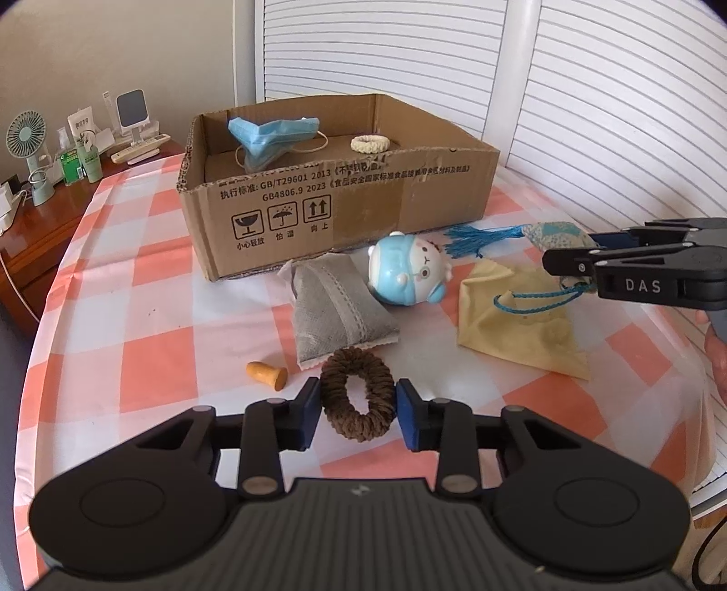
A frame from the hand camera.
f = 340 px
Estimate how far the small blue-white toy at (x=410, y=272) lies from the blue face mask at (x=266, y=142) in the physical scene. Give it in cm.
21.1 cm

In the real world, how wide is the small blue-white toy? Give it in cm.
5.5 cm

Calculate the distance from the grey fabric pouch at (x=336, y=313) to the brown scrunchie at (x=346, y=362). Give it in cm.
4.4 cm

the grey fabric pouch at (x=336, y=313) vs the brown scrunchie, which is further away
the grey fabric pouch

